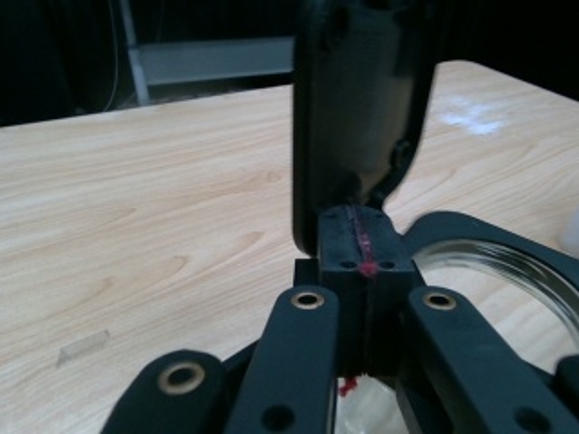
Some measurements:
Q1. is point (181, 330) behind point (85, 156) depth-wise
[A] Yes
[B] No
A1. [B] No

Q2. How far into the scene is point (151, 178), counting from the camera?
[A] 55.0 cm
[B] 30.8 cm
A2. [B] 30.8 cm

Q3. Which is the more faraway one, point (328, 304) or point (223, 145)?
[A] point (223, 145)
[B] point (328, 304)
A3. [A] point (223, 145)

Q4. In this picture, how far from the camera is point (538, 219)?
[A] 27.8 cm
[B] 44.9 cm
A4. [A] 27.8 cm

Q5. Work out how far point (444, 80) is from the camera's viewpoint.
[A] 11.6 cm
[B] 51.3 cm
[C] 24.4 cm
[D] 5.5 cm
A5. [B] 51.3 cm

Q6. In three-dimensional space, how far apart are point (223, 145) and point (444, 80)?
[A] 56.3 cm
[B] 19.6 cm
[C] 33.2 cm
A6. [C] 33.2 cm

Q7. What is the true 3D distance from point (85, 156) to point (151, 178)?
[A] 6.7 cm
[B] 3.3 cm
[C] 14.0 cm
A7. [A] 6.7 cm

